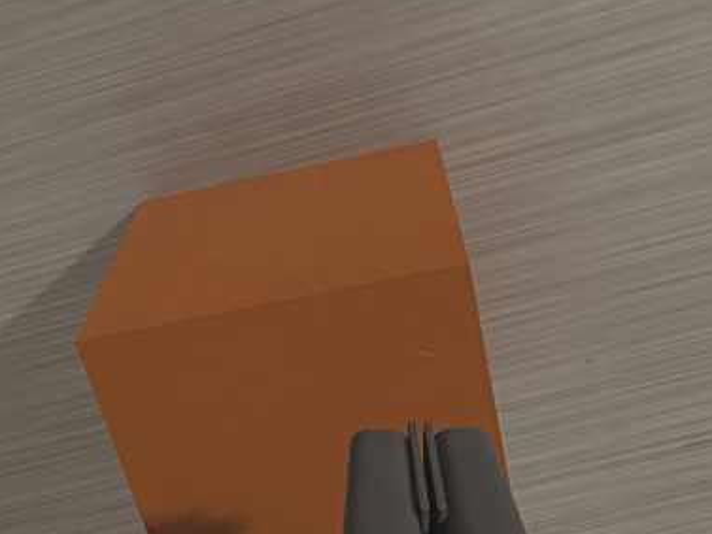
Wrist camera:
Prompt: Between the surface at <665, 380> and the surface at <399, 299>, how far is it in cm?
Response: About 8.5 cm apart.

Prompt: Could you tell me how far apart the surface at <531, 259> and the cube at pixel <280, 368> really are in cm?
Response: It's about 6.7 cm.

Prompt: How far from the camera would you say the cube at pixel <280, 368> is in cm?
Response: 13.7 cm from the camera.

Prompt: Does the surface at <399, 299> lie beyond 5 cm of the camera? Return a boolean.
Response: true

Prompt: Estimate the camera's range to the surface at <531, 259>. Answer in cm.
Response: It's roughly 18.8 cm from the lens.

